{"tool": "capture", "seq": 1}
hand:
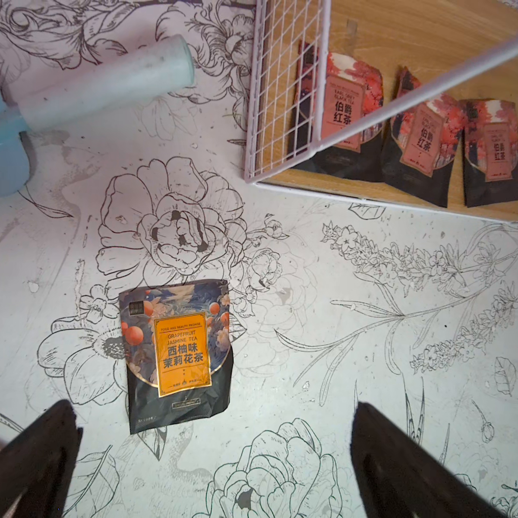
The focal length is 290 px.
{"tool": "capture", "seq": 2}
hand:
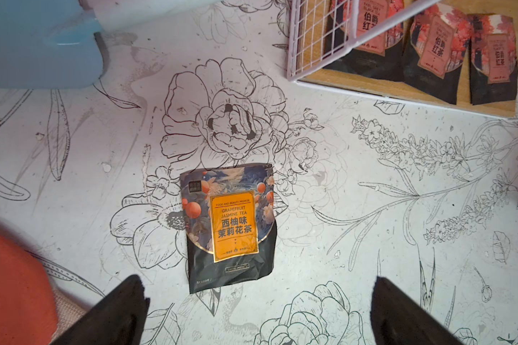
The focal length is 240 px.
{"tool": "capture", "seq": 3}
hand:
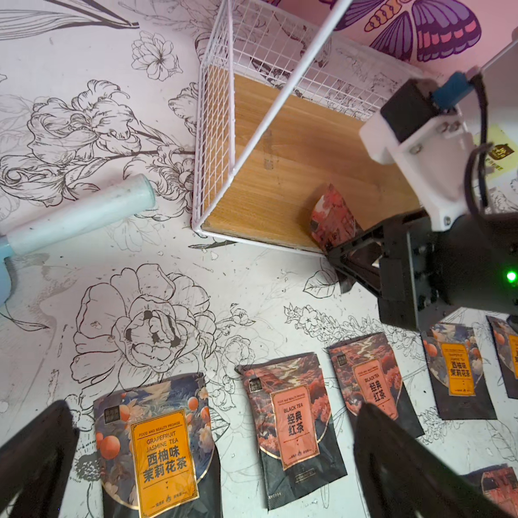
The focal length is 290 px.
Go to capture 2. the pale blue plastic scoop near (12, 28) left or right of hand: left
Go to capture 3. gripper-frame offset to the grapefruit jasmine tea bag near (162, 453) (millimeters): 34 left; 103 down; 50 forward
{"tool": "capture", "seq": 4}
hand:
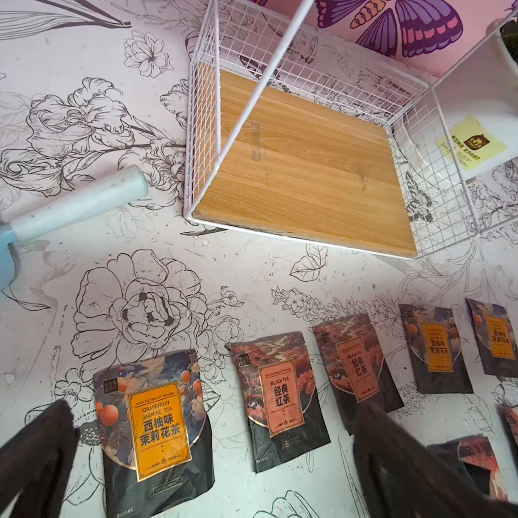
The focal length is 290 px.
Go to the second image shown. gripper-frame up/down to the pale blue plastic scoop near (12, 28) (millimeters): 86 up
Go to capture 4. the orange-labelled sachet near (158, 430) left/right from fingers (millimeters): 39 left
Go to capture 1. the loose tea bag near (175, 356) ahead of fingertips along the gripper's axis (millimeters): 86
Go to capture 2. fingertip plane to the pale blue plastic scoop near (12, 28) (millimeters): 106
